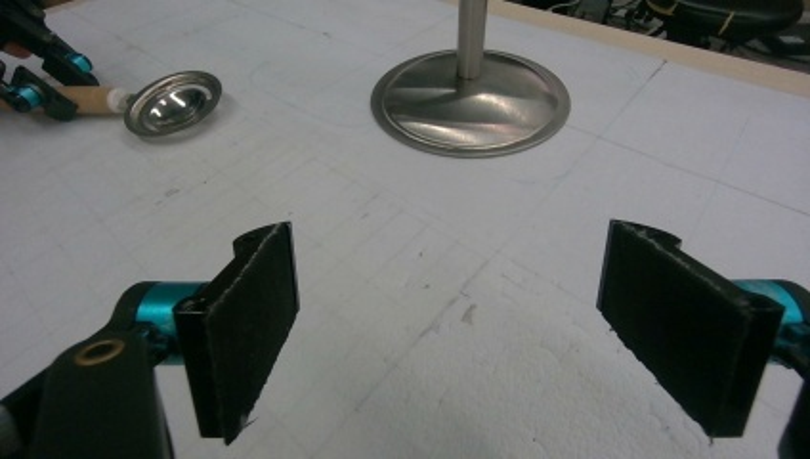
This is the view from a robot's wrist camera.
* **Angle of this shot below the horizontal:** 48°
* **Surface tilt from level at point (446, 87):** 6°
